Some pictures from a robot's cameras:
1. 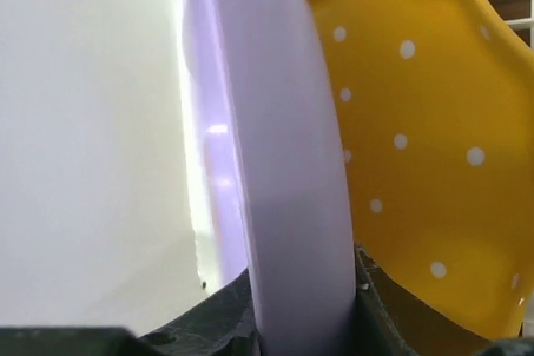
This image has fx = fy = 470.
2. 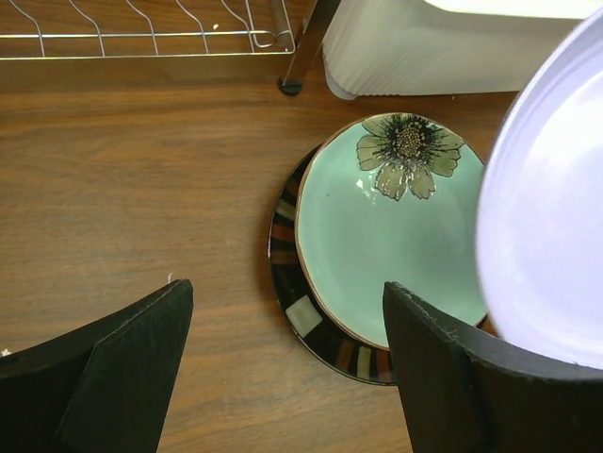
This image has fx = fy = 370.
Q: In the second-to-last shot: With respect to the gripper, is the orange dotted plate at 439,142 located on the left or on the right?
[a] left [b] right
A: b
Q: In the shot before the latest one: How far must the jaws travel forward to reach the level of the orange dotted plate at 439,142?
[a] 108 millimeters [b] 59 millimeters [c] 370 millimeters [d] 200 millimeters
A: b
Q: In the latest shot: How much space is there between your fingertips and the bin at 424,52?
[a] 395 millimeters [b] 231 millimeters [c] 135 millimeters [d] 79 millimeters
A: b
